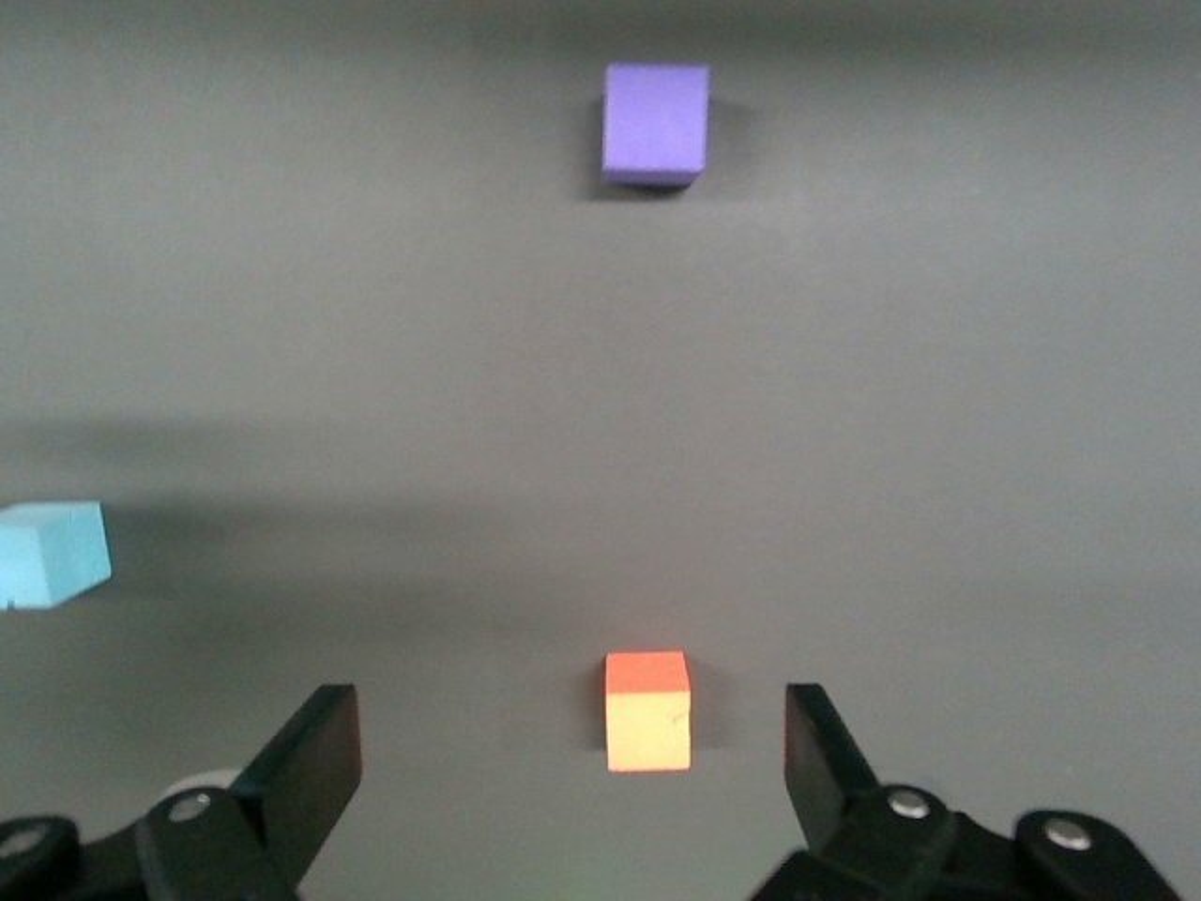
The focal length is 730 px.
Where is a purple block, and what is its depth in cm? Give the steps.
Position in the image: (657, 104)
Edges: (605, 122), (707, 127)
Size in pixels = sqrt((707 - 605)^2 + (127 - 122)^2) = 102 px
Physical size ≈ 6.3 cm
Depth = focal length * physical size / size in pixels = 730 * 6.3 / 102 = 45.1 cm
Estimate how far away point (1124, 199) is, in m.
0.507
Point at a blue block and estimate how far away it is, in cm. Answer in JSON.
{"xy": [51, 543], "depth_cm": 51.2}
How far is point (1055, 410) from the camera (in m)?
0.537
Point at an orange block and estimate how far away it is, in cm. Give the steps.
Position in the image: (648, 693)
Edges: (648, 652), (648, 770)
Size in pixels = 770 - 652 = 118 px
Physical size ≈ 8.6 cm
Depth = focal length * physical size / size in pixels = 730 * 8.6 / 118 = 53.2 cm
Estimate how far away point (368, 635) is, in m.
0.576
